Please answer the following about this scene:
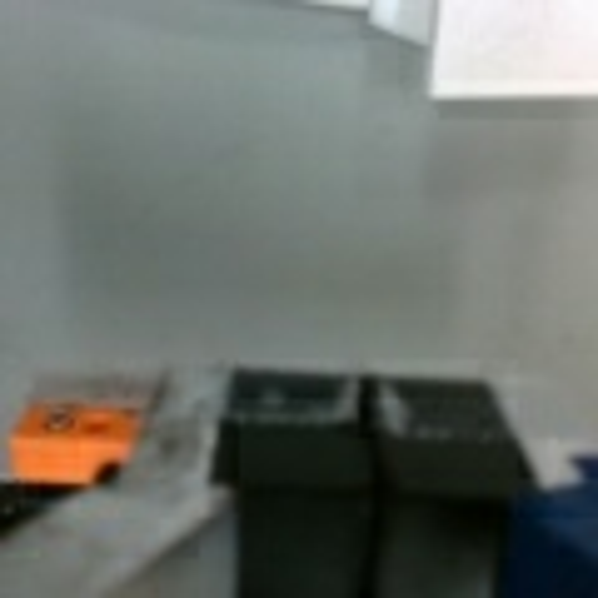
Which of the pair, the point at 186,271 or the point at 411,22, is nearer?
the point at 411,22

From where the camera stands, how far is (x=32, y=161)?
17.7cm

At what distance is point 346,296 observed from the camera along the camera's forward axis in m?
0.19

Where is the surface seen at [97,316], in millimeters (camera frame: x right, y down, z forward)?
(-58, -2, 193)

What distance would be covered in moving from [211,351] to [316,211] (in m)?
0.05

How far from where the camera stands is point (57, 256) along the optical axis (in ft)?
0.61

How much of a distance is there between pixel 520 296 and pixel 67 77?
0.12 metres

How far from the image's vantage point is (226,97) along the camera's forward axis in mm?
170

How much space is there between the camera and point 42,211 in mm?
182

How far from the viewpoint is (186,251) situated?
18.5cm

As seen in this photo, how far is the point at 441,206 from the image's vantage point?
17.9 centimetres

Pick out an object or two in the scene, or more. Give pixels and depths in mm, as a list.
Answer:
- small orange switch box (77, 436): 196 mm

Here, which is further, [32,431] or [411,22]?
[32,431]

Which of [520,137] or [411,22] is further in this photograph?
[520,137]

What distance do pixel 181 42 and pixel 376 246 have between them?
0.208 feet

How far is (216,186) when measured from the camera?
0.586 feet

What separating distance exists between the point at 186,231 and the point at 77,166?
29 millimetres

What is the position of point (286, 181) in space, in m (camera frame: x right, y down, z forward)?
(-0.009, -0.033, 0.178)
